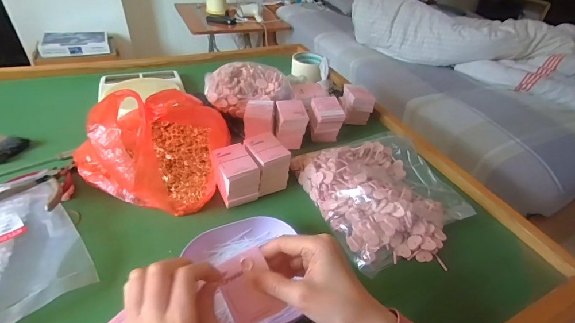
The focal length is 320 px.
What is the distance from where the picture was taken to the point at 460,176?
1.729 ft

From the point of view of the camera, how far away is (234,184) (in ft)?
1.465

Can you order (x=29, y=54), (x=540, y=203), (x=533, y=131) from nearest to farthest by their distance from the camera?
(x=540, y=203) < (x=533, y=131) < (x=29, y=54)

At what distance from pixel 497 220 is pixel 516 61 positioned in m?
1.064

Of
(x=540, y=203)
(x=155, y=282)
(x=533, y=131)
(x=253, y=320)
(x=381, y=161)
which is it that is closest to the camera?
(x=155, y=282)

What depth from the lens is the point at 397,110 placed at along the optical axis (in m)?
1.242

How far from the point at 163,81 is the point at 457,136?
0.900m

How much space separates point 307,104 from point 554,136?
99.7cm

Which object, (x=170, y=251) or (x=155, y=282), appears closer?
(x=155, y=282)

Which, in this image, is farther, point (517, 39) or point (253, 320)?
point (517, 39)

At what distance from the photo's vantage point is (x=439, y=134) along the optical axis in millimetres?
1092

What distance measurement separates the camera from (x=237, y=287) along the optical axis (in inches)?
11.71

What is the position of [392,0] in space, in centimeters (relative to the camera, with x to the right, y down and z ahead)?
(44.3, -67.4, 130.0)

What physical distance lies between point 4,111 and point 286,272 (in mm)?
664

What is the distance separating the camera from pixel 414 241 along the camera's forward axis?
423mm

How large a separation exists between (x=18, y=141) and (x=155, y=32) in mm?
1545

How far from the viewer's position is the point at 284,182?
0.509 metres

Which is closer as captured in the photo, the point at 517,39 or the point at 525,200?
the point at 525,200

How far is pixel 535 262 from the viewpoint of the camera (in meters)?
0.426

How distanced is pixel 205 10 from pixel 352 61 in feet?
3.152

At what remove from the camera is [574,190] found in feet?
3.581

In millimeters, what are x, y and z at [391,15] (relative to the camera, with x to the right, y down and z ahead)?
(443, -618, 1316)

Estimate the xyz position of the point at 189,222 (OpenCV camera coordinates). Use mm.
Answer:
(-134, 84, 455)
